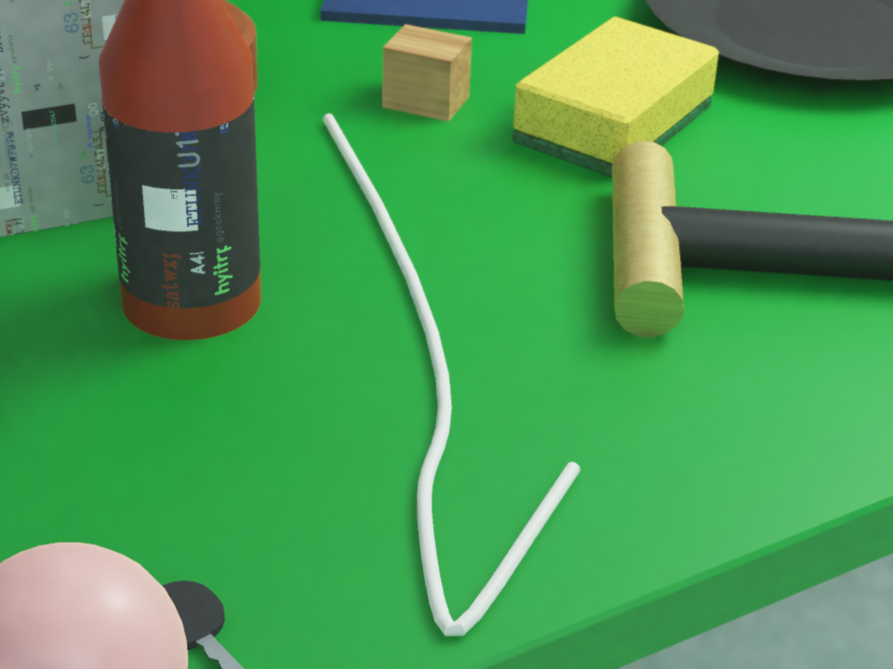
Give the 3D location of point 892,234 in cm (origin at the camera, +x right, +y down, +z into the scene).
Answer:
(18.1, -4.1, 68.5)

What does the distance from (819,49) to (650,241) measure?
25.1cm

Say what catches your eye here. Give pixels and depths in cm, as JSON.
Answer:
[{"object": "hammer", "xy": [718, 242], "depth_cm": 68.6}, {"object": "sponge", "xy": [614, 94], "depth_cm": 76.1}]

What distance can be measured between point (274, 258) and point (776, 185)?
0.231m

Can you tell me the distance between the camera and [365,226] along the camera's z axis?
0.722 metres

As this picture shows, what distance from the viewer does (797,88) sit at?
0.840m

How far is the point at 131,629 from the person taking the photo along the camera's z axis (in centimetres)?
44.8

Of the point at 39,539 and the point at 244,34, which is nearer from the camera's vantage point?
the point at 39,539

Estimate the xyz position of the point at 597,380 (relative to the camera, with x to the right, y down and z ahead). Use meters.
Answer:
(0.057, 0.017, 0.639)

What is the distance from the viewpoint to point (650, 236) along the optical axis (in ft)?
2.209

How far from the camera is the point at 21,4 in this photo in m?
0.651

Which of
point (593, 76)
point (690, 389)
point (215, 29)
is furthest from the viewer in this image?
point (593, 76)

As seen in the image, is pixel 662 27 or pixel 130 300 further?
pixel 662 27

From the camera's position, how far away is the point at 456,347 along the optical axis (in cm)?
65.3

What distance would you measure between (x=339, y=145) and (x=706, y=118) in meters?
0.179

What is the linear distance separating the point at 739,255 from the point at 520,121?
0.139 meters

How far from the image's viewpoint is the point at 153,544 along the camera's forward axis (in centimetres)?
55.7

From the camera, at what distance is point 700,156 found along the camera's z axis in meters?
0.781
